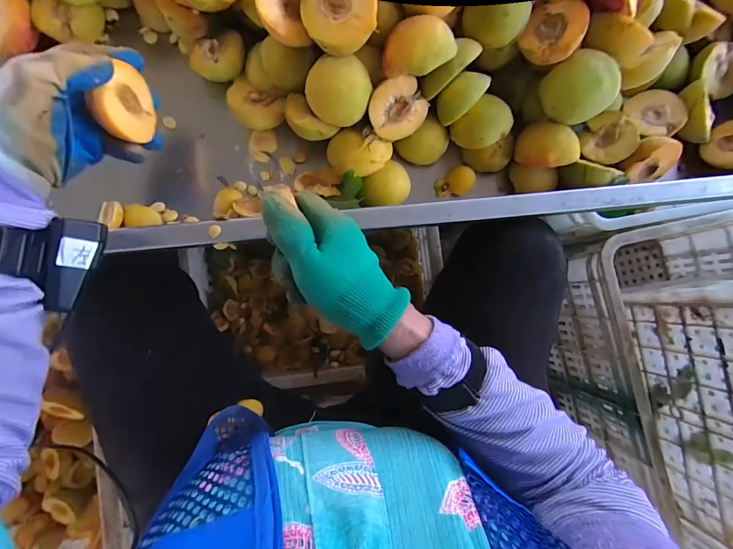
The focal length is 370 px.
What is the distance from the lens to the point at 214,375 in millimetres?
515

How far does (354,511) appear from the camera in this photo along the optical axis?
0.21 metres

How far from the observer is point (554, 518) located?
9.91 inches

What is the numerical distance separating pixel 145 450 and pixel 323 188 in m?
0.36

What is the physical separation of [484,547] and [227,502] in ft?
0.49

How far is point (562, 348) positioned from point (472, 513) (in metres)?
0.55

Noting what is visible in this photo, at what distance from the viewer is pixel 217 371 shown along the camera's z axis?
0.52 metres

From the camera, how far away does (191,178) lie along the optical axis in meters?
0.44

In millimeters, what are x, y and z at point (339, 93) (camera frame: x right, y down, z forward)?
(-24, -156, 316)

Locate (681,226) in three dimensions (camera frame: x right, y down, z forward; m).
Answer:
(0.450, -0.069, 0.523)

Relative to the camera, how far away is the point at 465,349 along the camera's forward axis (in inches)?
10.53

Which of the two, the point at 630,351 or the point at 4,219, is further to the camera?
the point at 630,351

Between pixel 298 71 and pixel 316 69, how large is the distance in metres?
0.04

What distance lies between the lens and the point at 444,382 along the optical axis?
25.9cm

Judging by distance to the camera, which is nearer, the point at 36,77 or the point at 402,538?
the point at 402,538

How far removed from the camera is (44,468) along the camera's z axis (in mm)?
613

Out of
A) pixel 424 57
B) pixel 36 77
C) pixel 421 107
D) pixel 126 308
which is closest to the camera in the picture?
pixel 36 77

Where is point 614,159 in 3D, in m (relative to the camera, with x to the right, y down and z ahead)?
(0.250, -0.116, 0.371)

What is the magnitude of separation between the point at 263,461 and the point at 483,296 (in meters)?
0.28

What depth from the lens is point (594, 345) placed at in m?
0.59

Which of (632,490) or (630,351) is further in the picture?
(630,351)

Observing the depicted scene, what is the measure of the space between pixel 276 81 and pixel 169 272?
274 mm

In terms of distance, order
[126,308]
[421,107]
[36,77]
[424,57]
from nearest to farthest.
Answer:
[36,77] < [424,57] < [421,107] < [126,308]
